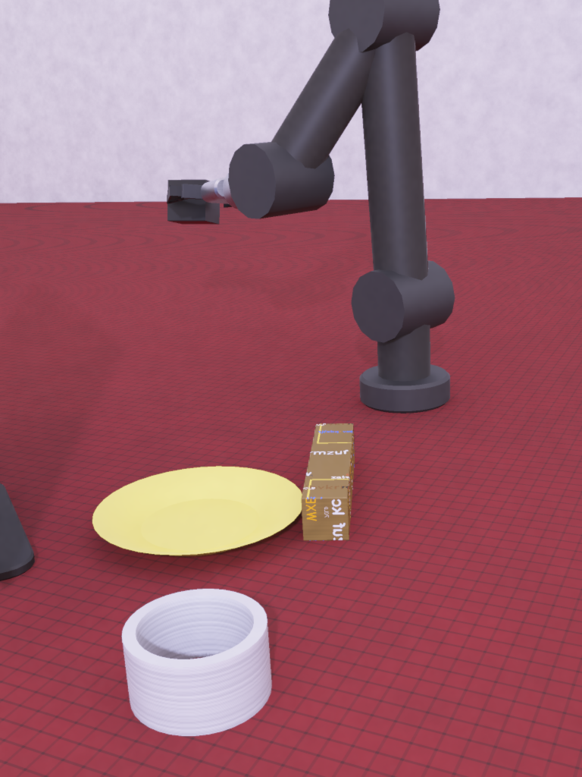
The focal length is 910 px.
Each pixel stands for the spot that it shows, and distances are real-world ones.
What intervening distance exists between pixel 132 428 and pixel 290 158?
1.224 feet

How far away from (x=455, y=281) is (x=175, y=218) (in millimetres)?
740

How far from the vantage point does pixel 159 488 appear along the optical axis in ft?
2.934

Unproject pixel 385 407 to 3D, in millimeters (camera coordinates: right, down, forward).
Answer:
(115, 24, 1116)

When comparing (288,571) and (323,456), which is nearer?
(288,571)

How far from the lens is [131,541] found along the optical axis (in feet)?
2.594

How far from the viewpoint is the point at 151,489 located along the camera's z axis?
89.0 centimetres

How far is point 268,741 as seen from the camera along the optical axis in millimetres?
547

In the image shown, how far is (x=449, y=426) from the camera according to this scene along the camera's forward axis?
1.059 metres

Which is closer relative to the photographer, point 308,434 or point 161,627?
point 161,627

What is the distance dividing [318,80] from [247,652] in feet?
2.321

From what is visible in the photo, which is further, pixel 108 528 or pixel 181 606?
pixel 108 528

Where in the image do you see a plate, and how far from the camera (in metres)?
(198, 511), 0.862 metres

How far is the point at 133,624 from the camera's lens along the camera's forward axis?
0.591m

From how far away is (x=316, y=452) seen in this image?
889mm

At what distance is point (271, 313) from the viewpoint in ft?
5.595

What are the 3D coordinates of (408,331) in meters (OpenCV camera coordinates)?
(0.142, -0.069, 1.097)

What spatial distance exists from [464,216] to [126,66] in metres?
1.871
